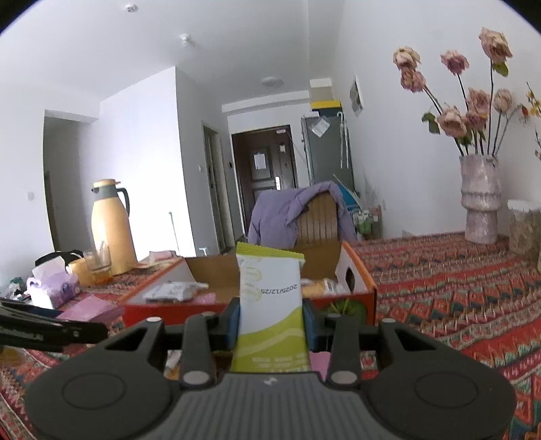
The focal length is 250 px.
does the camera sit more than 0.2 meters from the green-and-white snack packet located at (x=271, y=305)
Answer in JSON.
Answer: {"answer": false}
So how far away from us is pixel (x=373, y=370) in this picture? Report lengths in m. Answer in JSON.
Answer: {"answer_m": 0.21}
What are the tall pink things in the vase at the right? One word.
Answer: Flowers
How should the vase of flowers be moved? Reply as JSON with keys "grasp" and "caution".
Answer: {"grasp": "hold the body of the vase firmly", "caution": "keep it upright and avoid bumping the flowers"}
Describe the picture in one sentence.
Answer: A gripper's dark jaws are in front of a green-and-white packet on a table with a patterned red cloth, with an open box, a tan jug and a vase of pink flowers around it in a white-walled room.
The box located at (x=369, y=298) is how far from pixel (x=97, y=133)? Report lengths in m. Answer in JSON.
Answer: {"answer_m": 3.91}
